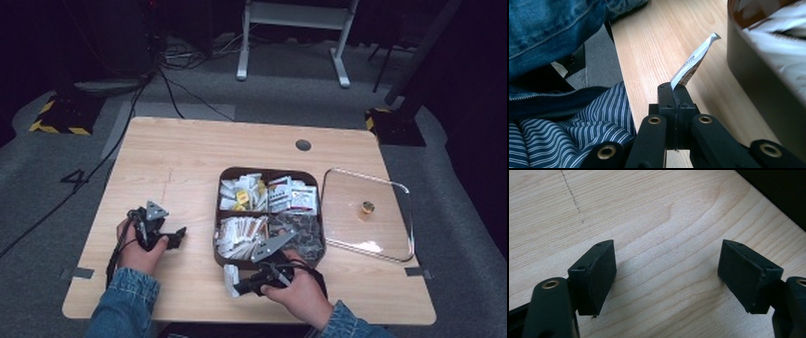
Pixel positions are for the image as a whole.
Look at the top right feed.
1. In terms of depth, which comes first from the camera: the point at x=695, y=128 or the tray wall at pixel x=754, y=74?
the point at x=695, y=128
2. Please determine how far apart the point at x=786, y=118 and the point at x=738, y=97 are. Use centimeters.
approx. 4.7 cm
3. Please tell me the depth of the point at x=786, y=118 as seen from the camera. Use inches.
approx. 3.4 in
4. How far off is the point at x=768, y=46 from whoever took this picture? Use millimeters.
approx. 96 mm
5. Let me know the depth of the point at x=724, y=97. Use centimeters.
approx. 13.7 cm
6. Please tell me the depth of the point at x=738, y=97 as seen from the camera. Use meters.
approx. 0.133 m
